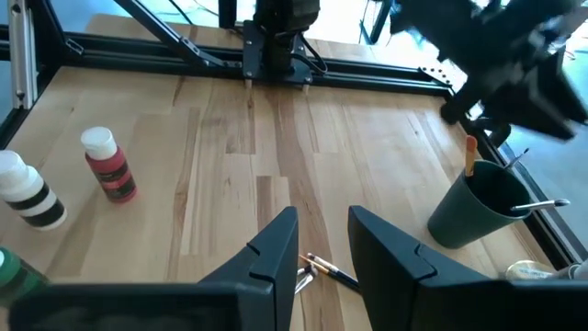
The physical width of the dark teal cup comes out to 7.7 cm.
